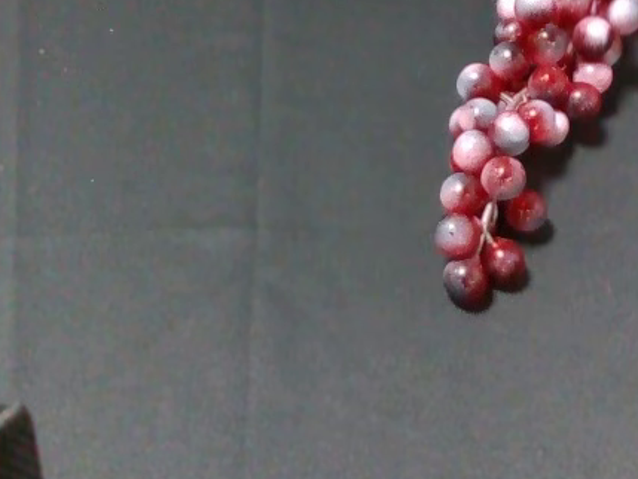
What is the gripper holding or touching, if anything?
The gripper doesn't appear to be holding or touching anything.

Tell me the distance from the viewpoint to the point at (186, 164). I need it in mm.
426

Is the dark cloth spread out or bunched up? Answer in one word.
Spread

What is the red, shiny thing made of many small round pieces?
It is a bunch of red grapes, possibly artificial.

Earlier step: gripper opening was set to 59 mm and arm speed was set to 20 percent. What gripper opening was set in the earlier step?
59 mm

